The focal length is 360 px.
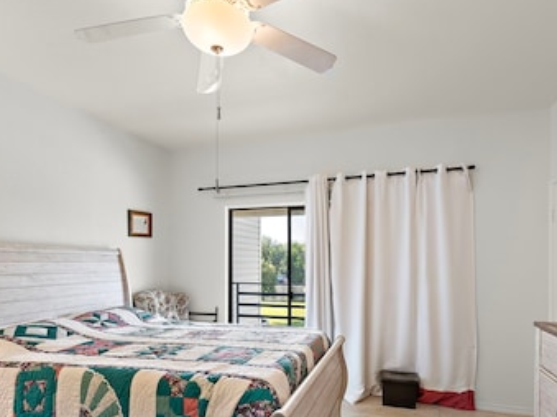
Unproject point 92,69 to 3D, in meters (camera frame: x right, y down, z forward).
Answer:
(-1.28, -0.93, 2.73)

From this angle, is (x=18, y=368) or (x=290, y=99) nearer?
(x=18, y=368)

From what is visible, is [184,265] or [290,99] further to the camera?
[184,265]

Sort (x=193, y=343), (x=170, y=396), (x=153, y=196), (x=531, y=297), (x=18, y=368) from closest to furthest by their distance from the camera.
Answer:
1. (x=170, y=396)
2. (x=18, y=368)
3. (x=193, y=343)
4. (x=531, y=297)
5. (x=153, y=196)

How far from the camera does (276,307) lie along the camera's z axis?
4.18 metres

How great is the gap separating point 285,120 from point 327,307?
74.3 inches

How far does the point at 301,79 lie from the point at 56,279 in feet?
7.91

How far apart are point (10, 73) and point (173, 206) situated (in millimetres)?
2018

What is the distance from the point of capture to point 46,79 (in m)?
2.89

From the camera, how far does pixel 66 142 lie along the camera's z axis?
3.27 metres

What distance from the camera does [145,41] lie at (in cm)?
238

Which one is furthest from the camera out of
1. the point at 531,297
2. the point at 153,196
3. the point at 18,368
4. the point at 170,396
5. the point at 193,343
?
the point at 153,196

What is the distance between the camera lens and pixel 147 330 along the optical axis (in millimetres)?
2757

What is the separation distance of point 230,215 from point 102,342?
2224mm

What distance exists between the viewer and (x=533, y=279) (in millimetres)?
3056

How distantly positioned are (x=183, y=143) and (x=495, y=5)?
321cm

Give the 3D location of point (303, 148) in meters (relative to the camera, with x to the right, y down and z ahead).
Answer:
(0.28, -0.60, 3.97)

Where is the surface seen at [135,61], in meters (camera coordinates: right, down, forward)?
(-0.94, -0.94, 2.60)

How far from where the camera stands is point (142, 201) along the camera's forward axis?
4.02 metres

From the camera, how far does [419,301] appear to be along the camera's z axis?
129 inches

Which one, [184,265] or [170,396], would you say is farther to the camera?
[184,265]

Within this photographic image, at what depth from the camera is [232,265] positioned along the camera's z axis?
4.27 meters

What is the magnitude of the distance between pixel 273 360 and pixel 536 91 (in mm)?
2839
